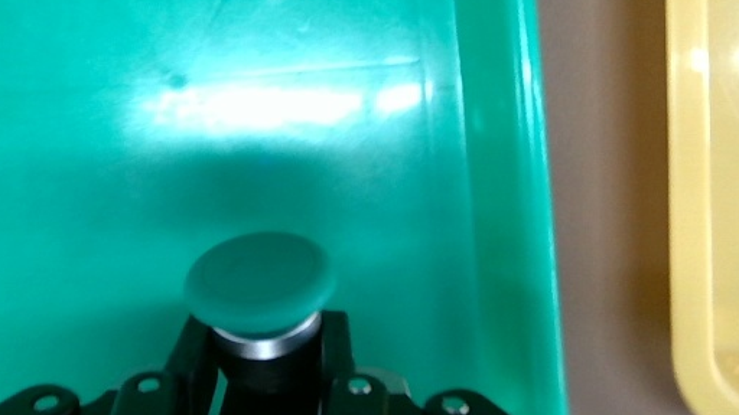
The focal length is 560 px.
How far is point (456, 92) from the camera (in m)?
0.211
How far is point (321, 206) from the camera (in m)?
0.209
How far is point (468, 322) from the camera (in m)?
0.212
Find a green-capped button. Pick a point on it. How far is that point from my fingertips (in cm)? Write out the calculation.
Where the fingertips would meet: pixel (271, 346), depth ~ 16.4 cm
Green-capped button: pixel (259, 293), depth ~ 13.6 cm
Ahead = object depth - fingertip depth = 13.6 - 16.4 = -2.8 cm
Right of the fingertips ~ -0.1 cm
Down from the fingertips ~ -2.3 cm
Straight-line distance = sqrt(ahead**2 + right**2 + down**2) = sqrt((-2.8)**2 + (-0.1)**2 + (-2.3)**2) = 3.6 cm
